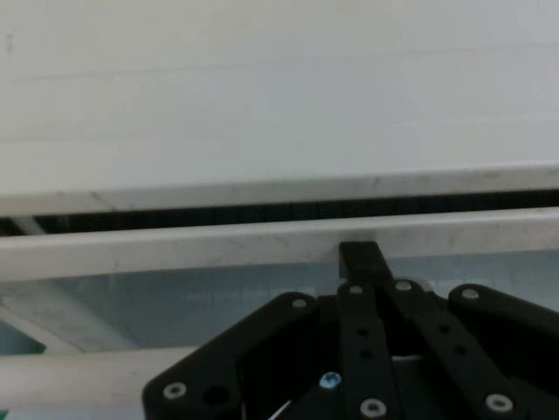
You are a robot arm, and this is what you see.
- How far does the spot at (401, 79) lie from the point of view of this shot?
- 0.179 m
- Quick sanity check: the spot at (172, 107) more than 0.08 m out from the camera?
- yes
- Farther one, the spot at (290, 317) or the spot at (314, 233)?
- the spot at (314, 233)
